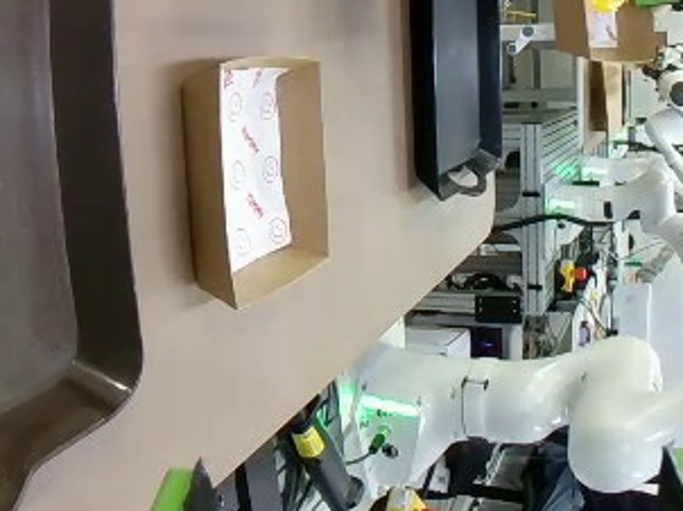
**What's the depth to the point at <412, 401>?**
107.1 cm

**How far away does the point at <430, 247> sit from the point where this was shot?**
89.7 cm

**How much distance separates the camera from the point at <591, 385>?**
98.9 cm

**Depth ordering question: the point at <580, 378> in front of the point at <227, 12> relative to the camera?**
no

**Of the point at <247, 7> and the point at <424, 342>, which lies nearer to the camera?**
the point at <247, 7>

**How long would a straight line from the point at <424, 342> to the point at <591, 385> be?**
153.2 cm

